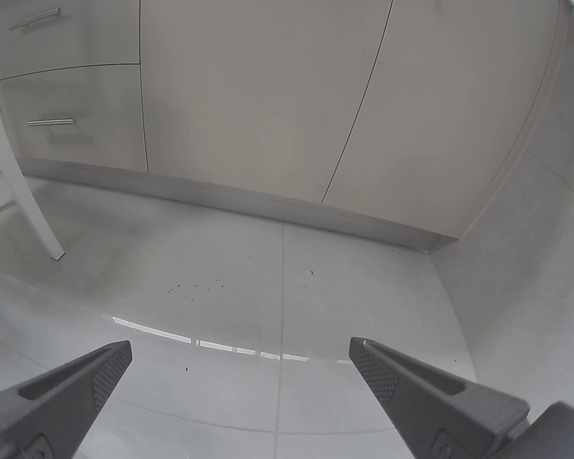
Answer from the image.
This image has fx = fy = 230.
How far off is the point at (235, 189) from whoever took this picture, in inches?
21 inches

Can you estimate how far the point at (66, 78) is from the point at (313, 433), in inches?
30 inches

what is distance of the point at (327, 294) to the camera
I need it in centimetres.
47 centimetres

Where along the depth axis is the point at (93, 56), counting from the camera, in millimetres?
252 millimetres

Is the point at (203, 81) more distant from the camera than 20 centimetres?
Yes

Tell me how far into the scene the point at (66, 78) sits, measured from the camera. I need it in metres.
0.26 metres

